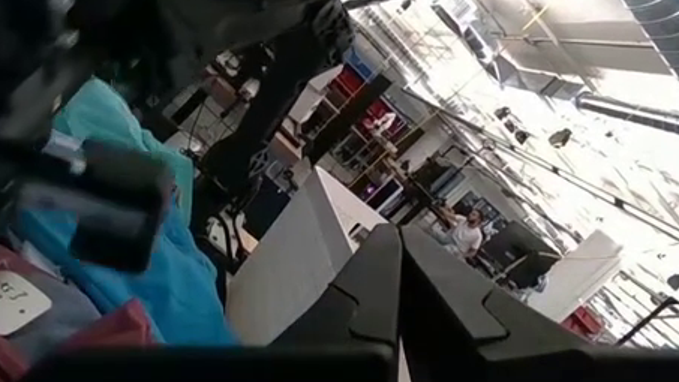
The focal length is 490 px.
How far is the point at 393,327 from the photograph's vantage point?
63 mm

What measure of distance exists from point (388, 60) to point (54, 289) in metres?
5.06

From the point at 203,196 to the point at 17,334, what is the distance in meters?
0.45

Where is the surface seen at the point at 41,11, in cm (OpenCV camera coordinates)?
(-9.6, -5.8, 15.1)

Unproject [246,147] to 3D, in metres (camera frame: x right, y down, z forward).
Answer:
(-0.127, -0.060, 0.658)

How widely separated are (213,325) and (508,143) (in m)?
5.21

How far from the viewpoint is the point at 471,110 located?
518.0cm

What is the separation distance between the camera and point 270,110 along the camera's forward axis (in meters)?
0.60

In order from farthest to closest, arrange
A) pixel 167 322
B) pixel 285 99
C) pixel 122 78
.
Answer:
pixel 285 99
pixel 167 322
pixel 122 78

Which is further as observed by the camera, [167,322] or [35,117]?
[167,322]

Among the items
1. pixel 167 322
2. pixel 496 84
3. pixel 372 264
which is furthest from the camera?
pixel 496 84

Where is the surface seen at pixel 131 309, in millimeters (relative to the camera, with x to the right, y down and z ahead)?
(-131, 74, 306)

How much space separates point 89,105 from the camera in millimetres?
604

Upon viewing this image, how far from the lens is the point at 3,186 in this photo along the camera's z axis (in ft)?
0.53

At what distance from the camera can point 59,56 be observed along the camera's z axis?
0.17 metres

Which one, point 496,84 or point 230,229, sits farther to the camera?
point 496,84

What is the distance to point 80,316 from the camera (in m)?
0.32

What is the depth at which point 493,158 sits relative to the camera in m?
5.23

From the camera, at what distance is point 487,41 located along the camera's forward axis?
16.550 ft

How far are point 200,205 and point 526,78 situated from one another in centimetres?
504.4

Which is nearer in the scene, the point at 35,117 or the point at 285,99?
the point at 35,117

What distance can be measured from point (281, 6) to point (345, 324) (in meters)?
0.36

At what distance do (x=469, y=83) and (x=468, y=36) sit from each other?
1.599 ft
